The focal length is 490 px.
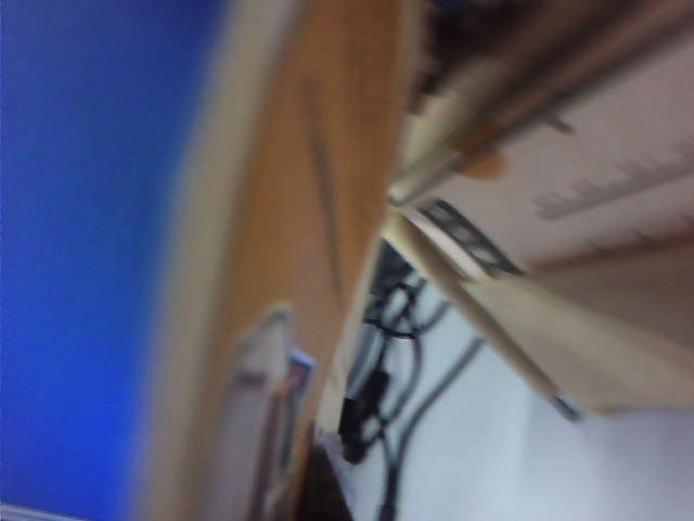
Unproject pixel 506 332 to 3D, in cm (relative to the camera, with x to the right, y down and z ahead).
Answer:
(6.4, 3.1, 20.5)

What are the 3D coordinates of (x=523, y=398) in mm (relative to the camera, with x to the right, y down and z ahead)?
(88, 73, 257)

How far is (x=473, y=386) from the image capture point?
295 mm

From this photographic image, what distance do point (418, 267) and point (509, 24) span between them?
113mm

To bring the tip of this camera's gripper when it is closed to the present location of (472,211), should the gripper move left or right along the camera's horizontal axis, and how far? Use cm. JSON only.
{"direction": "right", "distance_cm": 4.8}

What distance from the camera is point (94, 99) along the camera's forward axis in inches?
16.68

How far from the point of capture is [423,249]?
0.20 meters

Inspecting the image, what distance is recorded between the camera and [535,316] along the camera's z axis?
0.603 ft

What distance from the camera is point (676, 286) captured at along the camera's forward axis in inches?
5.23

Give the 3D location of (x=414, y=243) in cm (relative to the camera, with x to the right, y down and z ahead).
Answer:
(2.5, -0.6, 20.2)

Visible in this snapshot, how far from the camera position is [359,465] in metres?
0.38

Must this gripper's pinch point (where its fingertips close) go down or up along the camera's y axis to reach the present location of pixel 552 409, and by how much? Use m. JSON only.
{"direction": "down", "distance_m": 0.035}

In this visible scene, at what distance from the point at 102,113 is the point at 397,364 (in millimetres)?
327

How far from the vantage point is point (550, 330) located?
18.4 centimetres

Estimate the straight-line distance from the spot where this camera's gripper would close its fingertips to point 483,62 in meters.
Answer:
0.10

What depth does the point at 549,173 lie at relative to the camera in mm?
133

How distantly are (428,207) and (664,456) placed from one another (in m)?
0.13

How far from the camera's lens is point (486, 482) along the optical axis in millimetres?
258

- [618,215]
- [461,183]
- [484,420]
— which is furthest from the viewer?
[484,420]

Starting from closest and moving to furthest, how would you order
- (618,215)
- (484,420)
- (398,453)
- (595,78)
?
(595,78) → (618,215) → (484,420) → (398,453)

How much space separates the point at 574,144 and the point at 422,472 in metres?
0.25

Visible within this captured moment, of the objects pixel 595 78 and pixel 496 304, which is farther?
pixel 496 304

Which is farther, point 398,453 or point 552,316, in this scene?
point 398,453

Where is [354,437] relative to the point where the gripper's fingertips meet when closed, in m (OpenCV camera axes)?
(0.010, 0.106, 0.299)

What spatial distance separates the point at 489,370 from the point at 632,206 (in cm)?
18.0

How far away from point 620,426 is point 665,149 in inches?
5.46

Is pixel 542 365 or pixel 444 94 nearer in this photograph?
pixel 444 94
